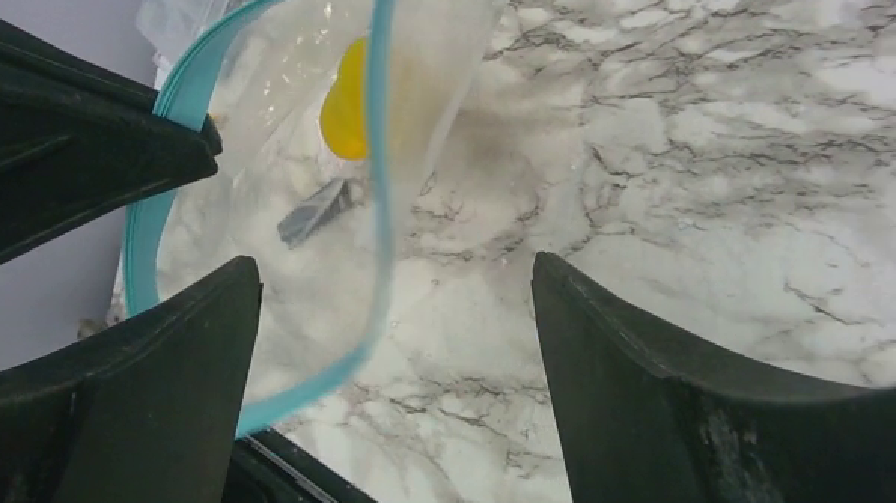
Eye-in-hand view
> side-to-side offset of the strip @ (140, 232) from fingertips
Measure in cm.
Approximately 7.8 cm left.
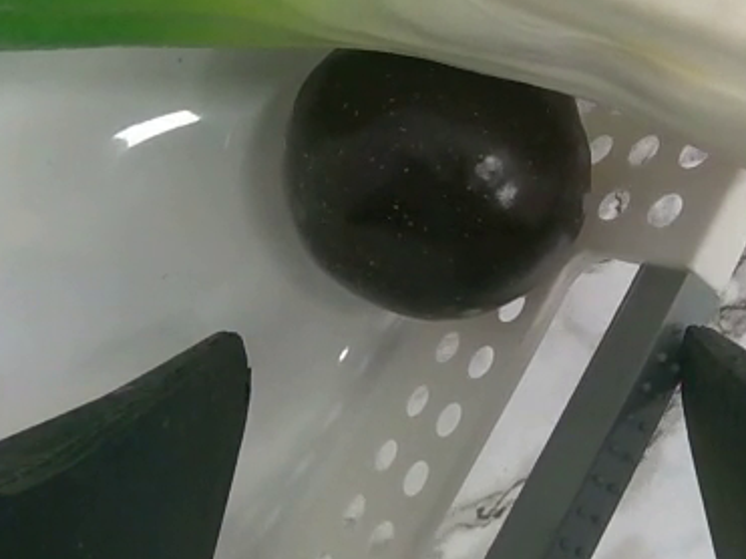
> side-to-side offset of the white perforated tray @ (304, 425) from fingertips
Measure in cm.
Approximately 4.1 cm left.
